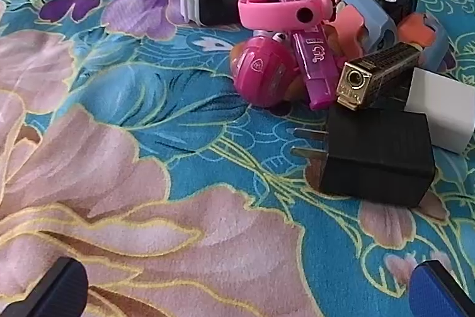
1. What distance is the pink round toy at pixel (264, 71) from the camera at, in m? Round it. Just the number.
0.19
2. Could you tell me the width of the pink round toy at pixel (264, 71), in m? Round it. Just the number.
0.03
